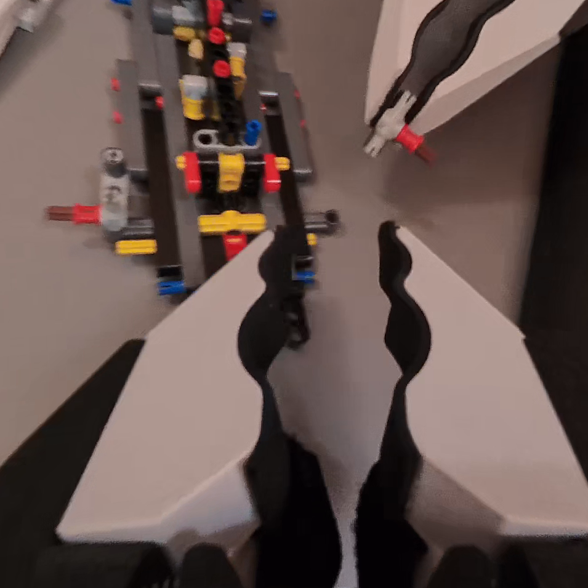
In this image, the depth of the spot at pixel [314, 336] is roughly 19 centimeters.
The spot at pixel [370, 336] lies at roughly 19 centimeters from the camera.
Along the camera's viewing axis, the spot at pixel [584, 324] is 19 centimeters out.
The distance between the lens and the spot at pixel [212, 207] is 20 centimeters.
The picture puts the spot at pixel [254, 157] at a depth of 18 centimeters.
